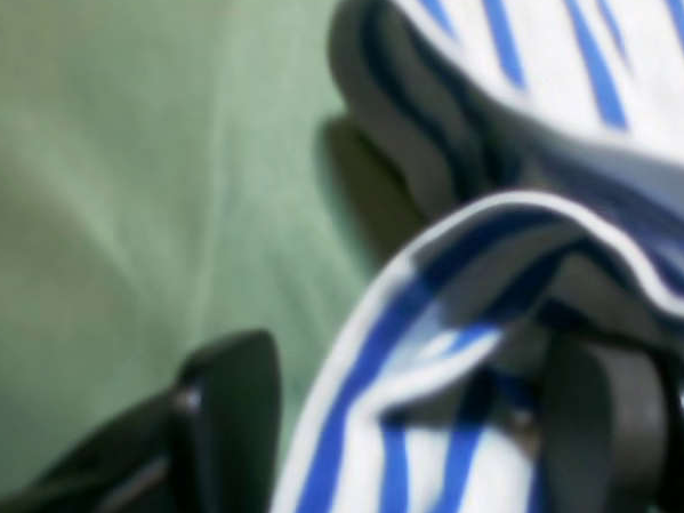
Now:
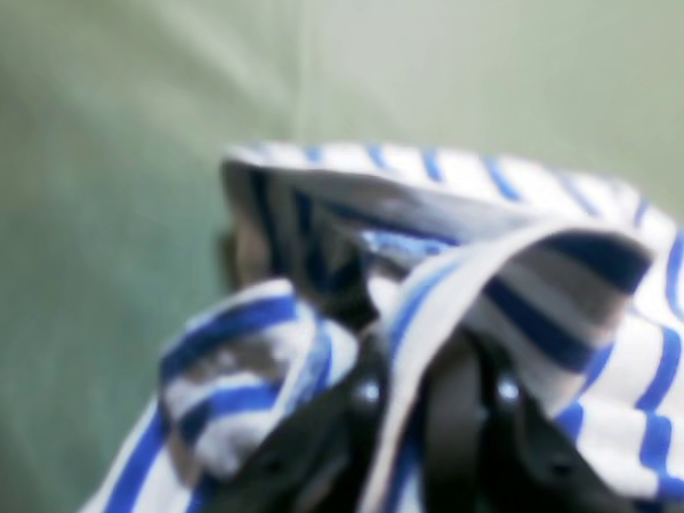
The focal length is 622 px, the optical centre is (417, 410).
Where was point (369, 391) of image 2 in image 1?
moved
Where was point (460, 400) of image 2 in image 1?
moved
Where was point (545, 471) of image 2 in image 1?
on the gripper
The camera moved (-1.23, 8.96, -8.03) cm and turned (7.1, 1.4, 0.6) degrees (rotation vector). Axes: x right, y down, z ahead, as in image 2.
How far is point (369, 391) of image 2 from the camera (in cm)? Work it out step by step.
Same point in image 1: it moved, so can't triangulate
Estimated depth ≈ 10.2 cm
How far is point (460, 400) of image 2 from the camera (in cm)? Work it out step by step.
Same point in image 1: it moved, so can't triangulate
Estimated depth ≈ 10.1 cm
